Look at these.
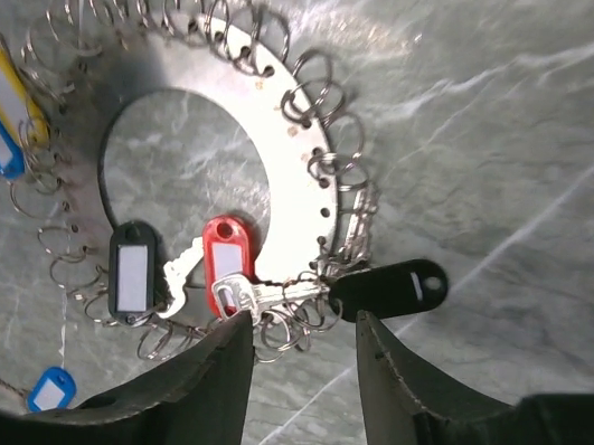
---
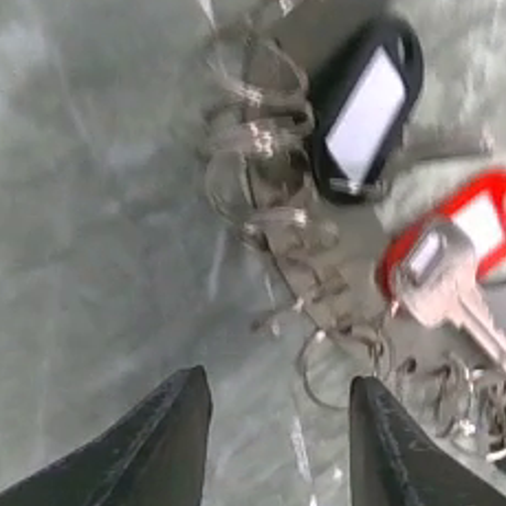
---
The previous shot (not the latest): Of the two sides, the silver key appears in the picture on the left.
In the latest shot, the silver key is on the right.
